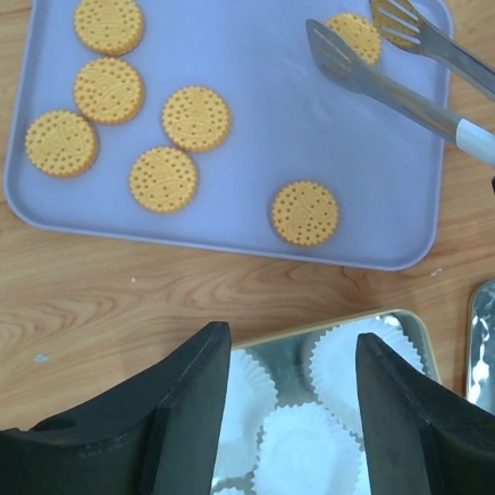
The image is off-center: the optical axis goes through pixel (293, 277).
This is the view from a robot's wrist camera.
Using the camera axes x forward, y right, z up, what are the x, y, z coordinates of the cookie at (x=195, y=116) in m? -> 0.351, -0.070, 0.116
